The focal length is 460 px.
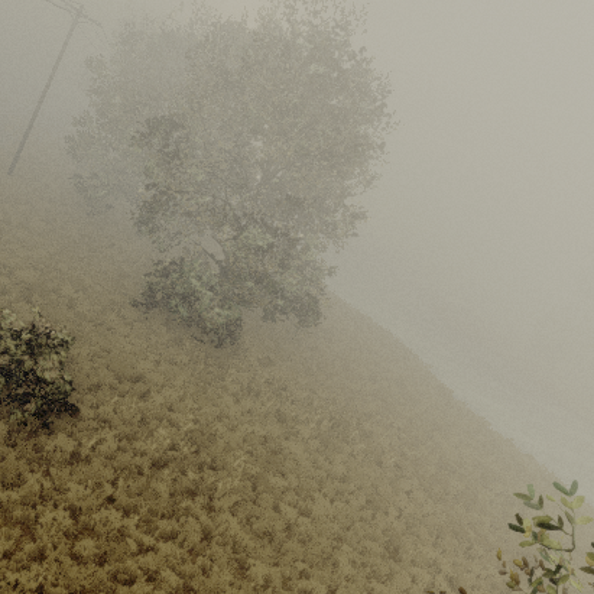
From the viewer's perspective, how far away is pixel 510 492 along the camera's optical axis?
2134cm

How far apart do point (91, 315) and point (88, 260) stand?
23.5 feet

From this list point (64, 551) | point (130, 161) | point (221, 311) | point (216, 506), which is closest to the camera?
point (64, 551)

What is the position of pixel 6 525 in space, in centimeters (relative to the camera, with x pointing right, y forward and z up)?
(-608, 926, -479)

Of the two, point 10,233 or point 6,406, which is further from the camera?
point 10,233

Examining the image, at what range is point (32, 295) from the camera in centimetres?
1815

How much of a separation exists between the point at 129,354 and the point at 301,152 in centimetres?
1041

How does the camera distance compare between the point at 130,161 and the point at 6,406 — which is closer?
the point at 6,406

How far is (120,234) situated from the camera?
30.9 meters

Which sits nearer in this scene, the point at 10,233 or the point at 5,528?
the point at 5,528

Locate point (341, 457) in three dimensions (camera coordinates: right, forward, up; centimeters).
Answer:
(171, 1747, -620)

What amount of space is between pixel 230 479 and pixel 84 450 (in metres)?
3.99

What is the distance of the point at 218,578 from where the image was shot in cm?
982

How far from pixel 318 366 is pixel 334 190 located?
9.20m

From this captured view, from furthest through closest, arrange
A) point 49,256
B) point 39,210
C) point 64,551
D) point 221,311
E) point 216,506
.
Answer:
point 39,210
point 49,256
point 221,311
point 216,506
point 64,551

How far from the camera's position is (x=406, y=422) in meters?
23.2

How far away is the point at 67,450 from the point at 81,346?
5652mm
